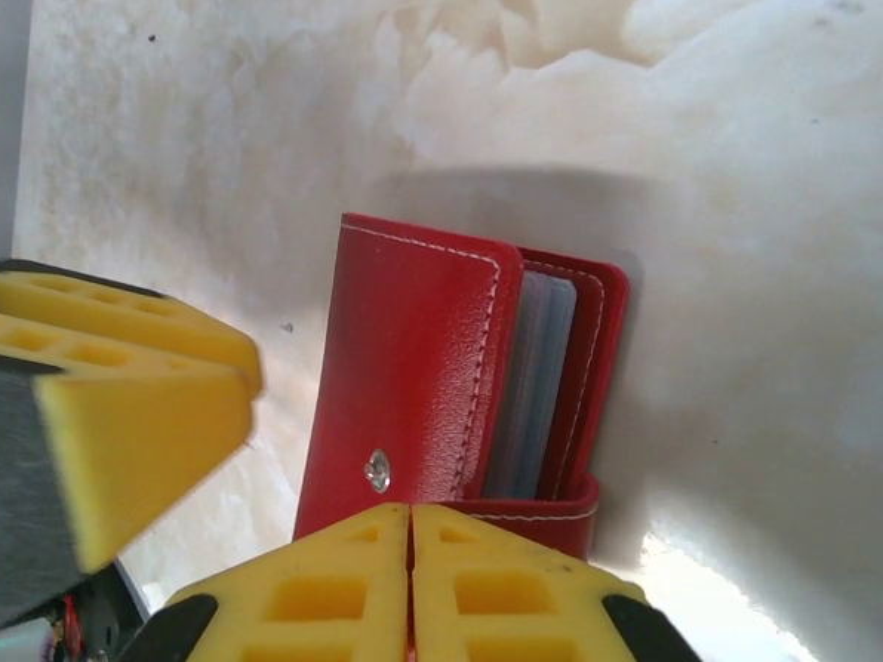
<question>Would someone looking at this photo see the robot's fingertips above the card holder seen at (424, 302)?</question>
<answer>no</answer>
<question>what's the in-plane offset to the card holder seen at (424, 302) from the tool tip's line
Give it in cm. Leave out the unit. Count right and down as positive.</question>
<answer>0.3, -2.4</answer>
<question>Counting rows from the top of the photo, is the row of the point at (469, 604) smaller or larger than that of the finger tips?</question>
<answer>larger</answer>
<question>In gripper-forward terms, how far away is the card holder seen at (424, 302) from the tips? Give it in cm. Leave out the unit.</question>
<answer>3.5</answer>
